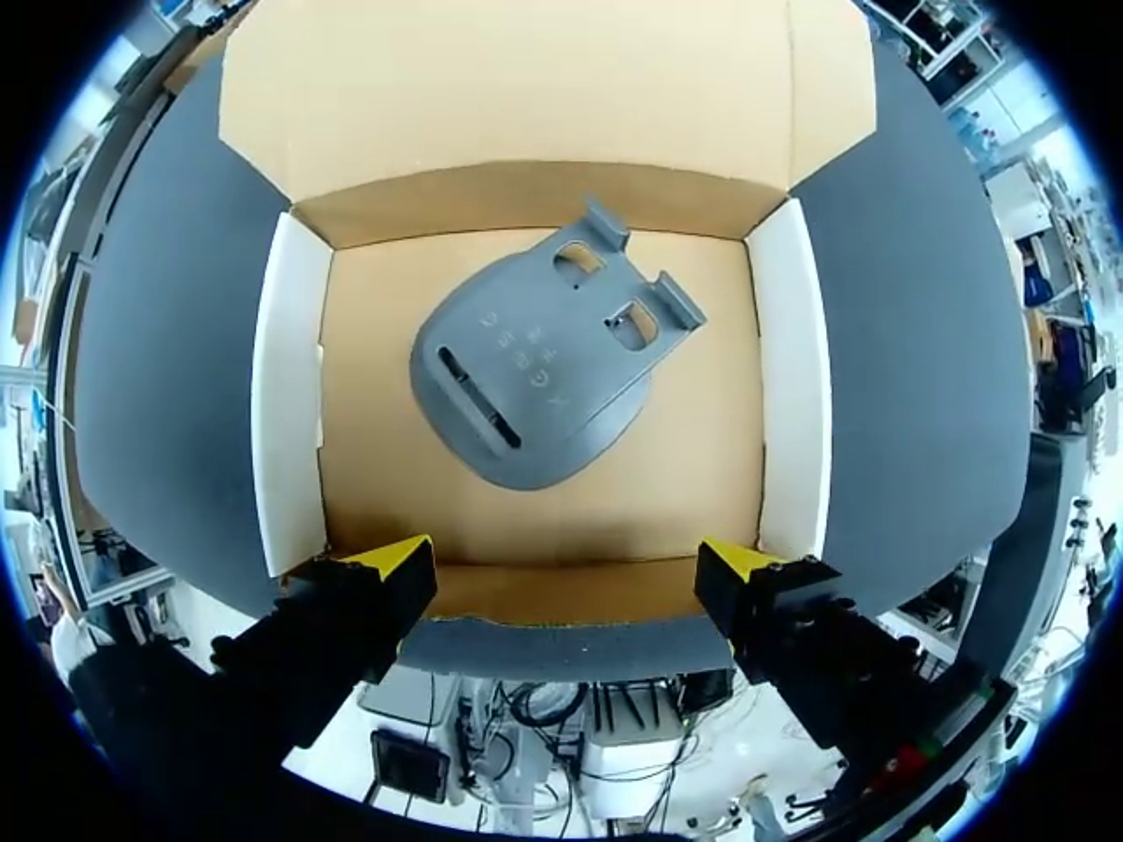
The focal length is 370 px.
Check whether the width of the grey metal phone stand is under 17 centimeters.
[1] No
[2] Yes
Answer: 2
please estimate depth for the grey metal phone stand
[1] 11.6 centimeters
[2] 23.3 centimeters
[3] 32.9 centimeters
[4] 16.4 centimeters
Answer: 1
